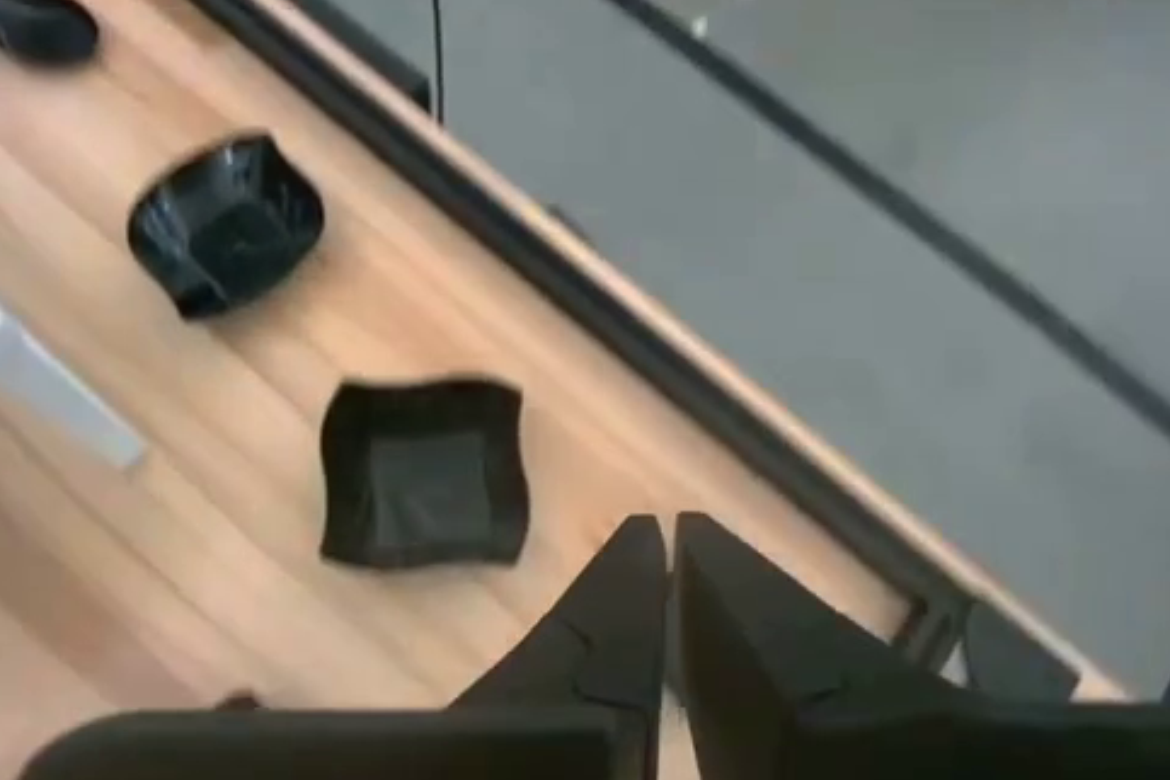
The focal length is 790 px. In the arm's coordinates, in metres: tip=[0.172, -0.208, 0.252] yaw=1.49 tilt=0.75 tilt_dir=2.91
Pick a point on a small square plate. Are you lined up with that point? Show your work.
Small square plate: at (422, 471)
Where the gripper would land, going straight down: (540, 667)
Error right in the picture ≈ -0.060 m
Error up in the picture ≈ 0.090 m
Picture right, in the arm's axes = (cos(yaw), sin(yaw)) = (cos(1.49), sin(1.49)) = (0.081, 0.997)
Picture up, in the arm's axes = (-sin(yaw), cos(yaw)) = (-0.997, 0.081)
Move = error right × picture right + error up × picture up = -0.060 × (0.081, 0.997) + 0.090 × (-0.997, 0.081) = (-0.095, -0.053) m
Target = tip + move = (0.172, -0.208) + (-0.095, -0.053) = (0.077, -0.261) m
Distance to move = √((-0.095)² + (-0.053)²) = 0.109 m
Lined up (within 0.02 m)? 0.109 ≥ 0.02, so no
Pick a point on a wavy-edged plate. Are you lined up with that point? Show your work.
Wavy-edged plate: at (224, 219)
Where the gripper would land, going straight down: (540, 667)
Error right in the picture ≈ -0.167 m
Error up in the picture ≈ 0.209 m
Picture right, in the arm's axes = (cos(yaw), sin(yaw)) = (cos(1.49), sin(1.49)) = (0.081, 0.997)
Picture up, in the arm's axes = (-sin(yaw), cos(yaw)) = (-0.997, 0.081)
Move = error right × picture right + error up × picture up = -0.167 × (0.081, 0.997) + 0.209 × (-0.997, 0.081) = (-0.222, -0.150) m
Target = tip + move = (0.172, -0.208) + (-0.222, -0.150) = (-0.050, -0.358) m
Distance to move = √((-0.222)² + (-0.150)²) = 0.268 m
Lined up (within 0.02 m)? 0.268 ≥ 0.02, so no
